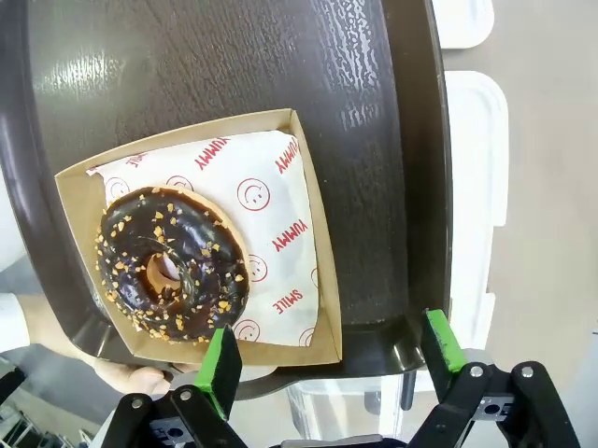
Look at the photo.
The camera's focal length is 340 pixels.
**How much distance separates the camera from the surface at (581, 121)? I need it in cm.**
It's roughly 30.5 cm from the lens.

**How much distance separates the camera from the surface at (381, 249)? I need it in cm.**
It's roughly 21.6 cm from the lens.

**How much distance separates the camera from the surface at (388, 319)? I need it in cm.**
It's roughly 23.4 cm from the lens.

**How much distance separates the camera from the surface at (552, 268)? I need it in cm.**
It's roughly 38.6 cm from the lens.

